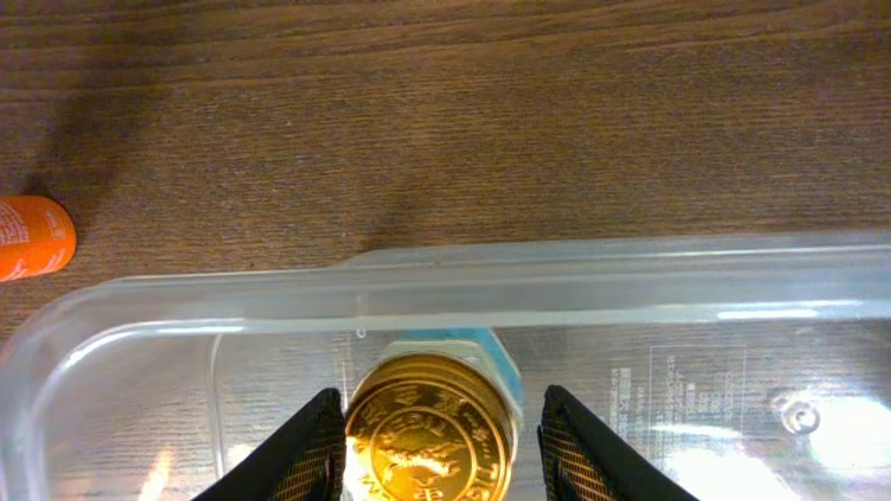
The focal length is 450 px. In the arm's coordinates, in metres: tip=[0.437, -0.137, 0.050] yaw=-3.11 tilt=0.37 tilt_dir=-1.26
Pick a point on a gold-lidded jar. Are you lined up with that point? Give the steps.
Gold-lidded jar: at (432, 425)
Going straight down, the gripper lands at: (442, 411)
Error right in the picture ~ -0.001 m
Error up in the picture ~ -0.001 m
Picture right, in the arm's axes = (cos(yaw), sin(yaw)) = (cos(-3.11), sin(-3.11)) = (-1.000, -0.032)
Picture up, in the arm's axes = (-sin(yaw), cos(yaw)) = (0.032, -1.000)
Move = error right * picture right + error up * picture up = -0.001 * (-1.000, -0.032) + (-0.001) * (0.032, -1.000) = (0.001, 0.001) m
Goal = tip + move = (0.437, -0.137) + (0.001, 0.001) = (0.438, -0.136) m
Distance to move = sqrt(0.001**2 + 0.001**2) = 0.001 m
Lined up (within 0.02 m)? 0.001 < 0.02, so yes
